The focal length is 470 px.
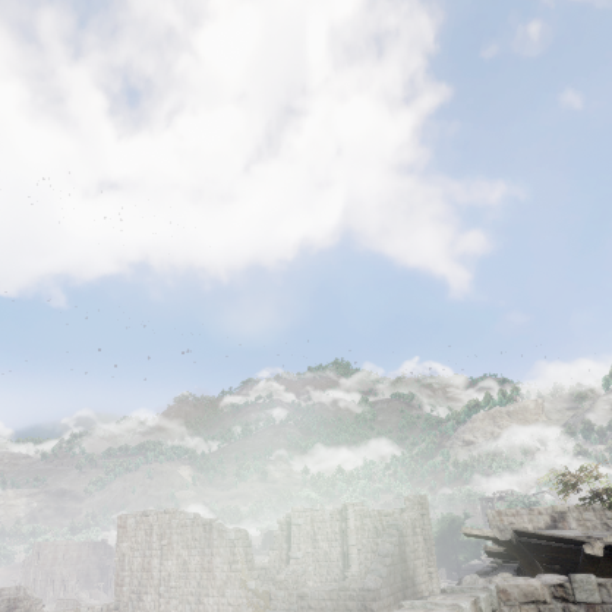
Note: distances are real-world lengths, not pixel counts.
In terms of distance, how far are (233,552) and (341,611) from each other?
7.85 metres

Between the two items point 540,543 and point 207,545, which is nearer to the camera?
point 540,543

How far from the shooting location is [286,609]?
24.1m

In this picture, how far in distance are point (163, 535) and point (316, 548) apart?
11951 millimetres

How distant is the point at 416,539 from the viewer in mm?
29690

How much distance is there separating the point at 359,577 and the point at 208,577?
10.9 meters

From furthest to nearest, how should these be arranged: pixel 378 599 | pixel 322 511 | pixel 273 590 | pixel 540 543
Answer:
pixel 322 511 > pixel 273 590 > pixel 378 599 > pixel 540 543

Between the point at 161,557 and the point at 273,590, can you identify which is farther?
the point at 161,557

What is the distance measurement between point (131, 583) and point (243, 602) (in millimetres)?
10331

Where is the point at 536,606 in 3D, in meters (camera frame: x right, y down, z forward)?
(4.26, 5.72, 8.49)

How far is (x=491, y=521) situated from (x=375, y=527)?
10126mm

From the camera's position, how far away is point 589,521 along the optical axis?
2344 cm

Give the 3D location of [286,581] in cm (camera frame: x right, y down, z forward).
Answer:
(-118, 1594, 2474)

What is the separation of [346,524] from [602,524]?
1650 cm

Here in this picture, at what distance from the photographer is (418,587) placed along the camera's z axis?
2780 cm

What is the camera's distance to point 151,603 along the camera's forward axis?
2903 cm

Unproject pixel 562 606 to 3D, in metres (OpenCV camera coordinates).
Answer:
(4.65, 5.60, 8.36)

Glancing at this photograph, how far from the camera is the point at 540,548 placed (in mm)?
10638

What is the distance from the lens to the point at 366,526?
3323 centimetres

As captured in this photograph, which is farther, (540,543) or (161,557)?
(161,557)

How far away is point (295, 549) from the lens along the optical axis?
33.9 m

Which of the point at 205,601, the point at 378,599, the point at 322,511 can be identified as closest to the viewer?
the point at 378,599

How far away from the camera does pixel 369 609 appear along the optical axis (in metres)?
22.4
